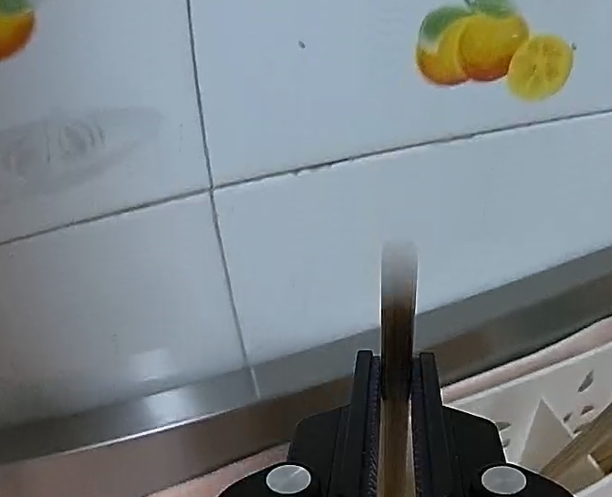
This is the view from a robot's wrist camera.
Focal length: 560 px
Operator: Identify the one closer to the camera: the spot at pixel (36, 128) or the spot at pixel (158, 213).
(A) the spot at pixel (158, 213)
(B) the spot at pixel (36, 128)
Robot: (B) the spot at pixel (36, 128)
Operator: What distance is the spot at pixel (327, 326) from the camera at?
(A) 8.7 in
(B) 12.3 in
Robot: (B) 12.3 in
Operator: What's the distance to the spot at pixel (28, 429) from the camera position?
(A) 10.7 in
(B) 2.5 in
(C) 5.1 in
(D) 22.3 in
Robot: (A) 10.7 in
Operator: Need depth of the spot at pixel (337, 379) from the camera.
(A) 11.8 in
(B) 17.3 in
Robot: (A) 11.8 in
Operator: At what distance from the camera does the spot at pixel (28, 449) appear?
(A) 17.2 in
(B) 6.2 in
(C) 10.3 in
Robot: (C) 10.3 in
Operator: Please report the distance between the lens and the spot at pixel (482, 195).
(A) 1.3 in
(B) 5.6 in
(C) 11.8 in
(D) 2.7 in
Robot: (C) 11.8 in
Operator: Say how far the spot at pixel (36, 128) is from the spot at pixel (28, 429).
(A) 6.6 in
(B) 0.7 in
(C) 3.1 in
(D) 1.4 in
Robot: (A) 6.6 in
